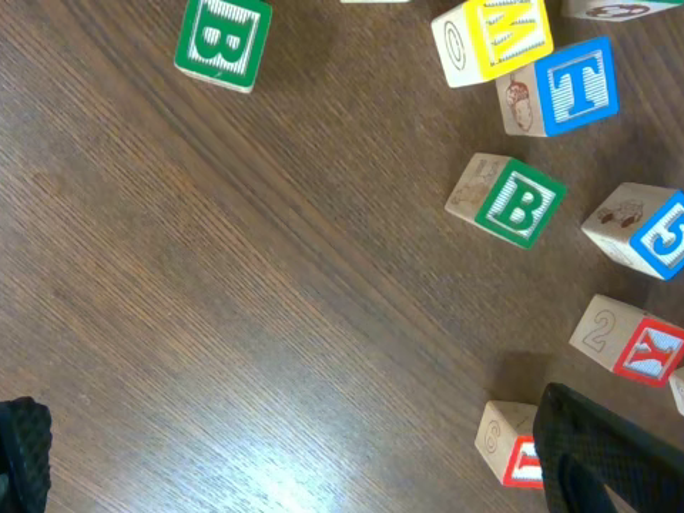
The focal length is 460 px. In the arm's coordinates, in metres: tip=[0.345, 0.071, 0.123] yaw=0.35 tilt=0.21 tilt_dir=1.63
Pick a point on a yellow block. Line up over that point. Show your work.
Yellow block: at (508, 22)
Going straight down, the gripper lands at: (259, 258)
Gap right in the image ≈ 0.092 m
Gap up in the image ≈ 0.101 m
Image right, in the arm's axes = (cos(yaw), sin(yaw)) = (cos(0.35), sin(0.35)) = (0.939, 0.343)
Image up, in the arm's axes = (-sin(yaw), cos(yaw)) = (-0.343, 0.939)
Move = gap right × image right + gap up × image up = 0.092 × (0.939, 0.343) + 0.101 × (-0.343, 0.939) = (0.052, 0.126) m
New position = tip + move = (0.345, 0.071) + (0.052, 0.126) = (0.397, 0.197) m
Distance to move = √(0.052² + 0.126²) = 0.136 m
Lined up already (within 0.02 m)? 0.136 ≥ 0.02, so no
